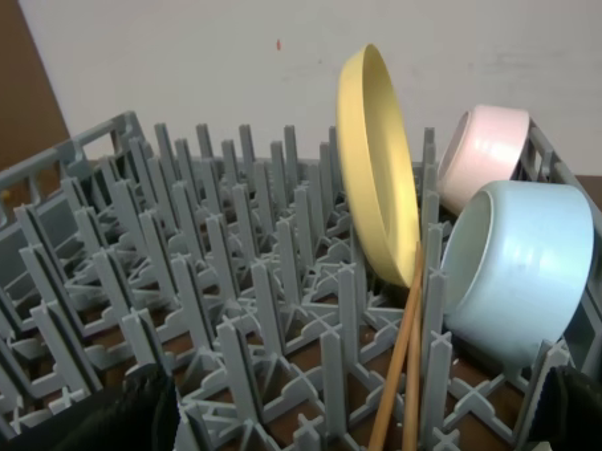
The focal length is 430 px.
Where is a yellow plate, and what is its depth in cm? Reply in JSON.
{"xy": [385, 174], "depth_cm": 37.8}
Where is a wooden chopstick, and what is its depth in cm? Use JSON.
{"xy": [397, 360], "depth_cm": 26.1}
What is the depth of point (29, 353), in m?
0.312
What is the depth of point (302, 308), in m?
0.344
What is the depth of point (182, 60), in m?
0.578
